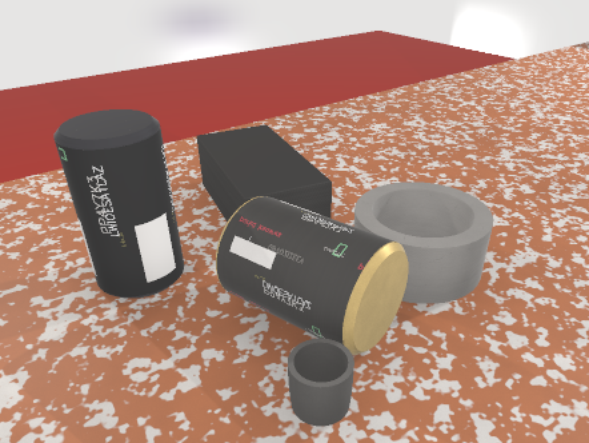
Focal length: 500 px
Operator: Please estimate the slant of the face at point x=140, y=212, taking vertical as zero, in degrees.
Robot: Approximately 0 degrees
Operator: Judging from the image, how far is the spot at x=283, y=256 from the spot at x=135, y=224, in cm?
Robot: Approximately 10.7 cm
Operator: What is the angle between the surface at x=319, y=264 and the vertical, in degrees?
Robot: Approximately 50 degrees
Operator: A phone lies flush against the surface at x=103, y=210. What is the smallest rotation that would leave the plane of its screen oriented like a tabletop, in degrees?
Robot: Approximately 90 degrees
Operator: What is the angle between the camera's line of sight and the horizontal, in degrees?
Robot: Approximately 30 degrees
